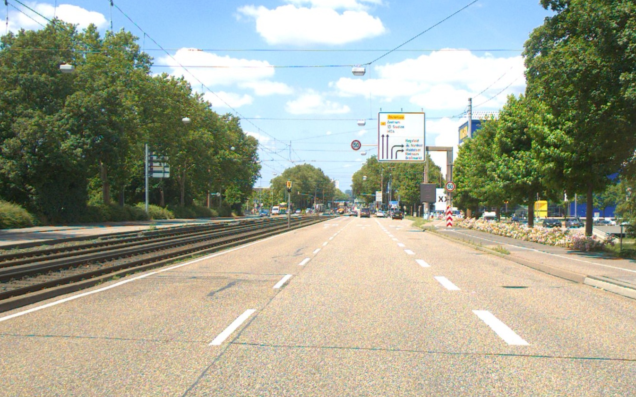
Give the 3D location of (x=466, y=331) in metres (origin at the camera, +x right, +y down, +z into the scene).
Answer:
(1.74, 1.49, 8.88)

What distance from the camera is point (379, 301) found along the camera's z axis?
38.5ft

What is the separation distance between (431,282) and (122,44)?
63.5 m

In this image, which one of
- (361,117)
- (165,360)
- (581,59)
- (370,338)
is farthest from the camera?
(361,117)

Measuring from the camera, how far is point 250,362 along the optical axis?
23.3 ft

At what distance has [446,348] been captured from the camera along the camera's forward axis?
25.6ft

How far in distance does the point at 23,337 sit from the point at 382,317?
14.2 feet

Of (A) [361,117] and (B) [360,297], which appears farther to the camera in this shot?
(A) [361,117]

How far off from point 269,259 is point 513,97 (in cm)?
2639

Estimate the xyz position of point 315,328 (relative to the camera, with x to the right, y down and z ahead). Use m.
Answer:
(-0.03, 1.48, 9.08)

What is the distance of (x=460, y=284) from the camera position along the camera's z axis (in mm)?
14387

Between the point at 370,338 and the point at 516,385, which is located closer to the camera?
the point at 516,385

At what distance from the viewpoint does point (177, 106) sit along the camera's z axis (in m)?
74.3

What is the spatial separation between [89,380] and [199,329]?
2525 mm

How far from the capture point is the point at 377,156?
55.4m

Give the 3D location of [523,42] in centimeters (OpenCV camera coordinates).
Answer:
(684, -495, 2500)

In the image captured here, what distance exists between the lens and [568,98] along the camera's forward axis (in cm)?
2232

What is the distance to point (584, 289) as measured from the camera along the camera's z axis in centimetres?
1358

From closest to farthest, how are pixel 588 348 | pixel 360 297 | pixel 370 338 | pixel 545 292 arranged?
1. pixel 588 348
2. pixel 370 338
3. pixel 360 297
4. pixel 545 292

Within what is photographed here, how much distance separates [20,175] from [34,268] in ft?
127

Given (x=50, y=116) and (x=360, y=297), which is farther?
(x=50, y=116)

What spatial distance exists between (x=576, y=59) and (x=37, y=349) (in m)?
16.9

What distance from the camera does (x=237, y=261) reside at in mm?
19552
